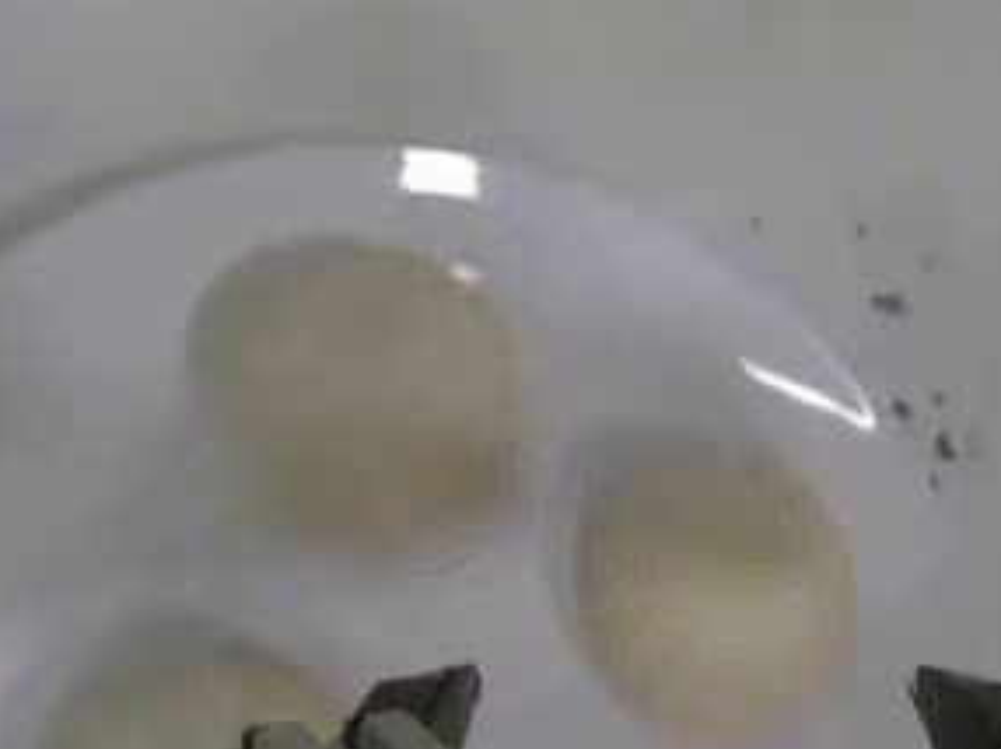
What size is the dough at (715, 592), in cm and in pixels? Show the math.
Actual span ≈ 8.4 cm
Opposite edges: (662, 459), (770, 728)
Apparent span = √((770 − 662)² + (728 − 459)²) = 290 px
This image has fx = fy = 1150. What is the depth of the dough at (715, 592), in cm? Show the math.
Depth = focal length × actual span / apparent span = 1150 × 8.4 / 290 = 33.3 cm
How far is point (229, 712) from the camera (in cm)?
27.5
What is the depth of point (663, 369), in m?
0.349
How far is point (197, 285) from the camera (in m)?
0.300
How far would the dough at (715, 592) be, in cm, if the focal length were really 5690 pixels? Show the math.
Depth = focal length × actual span / apparent span = 5690 × 8.4 / 290 = 164.8 cm
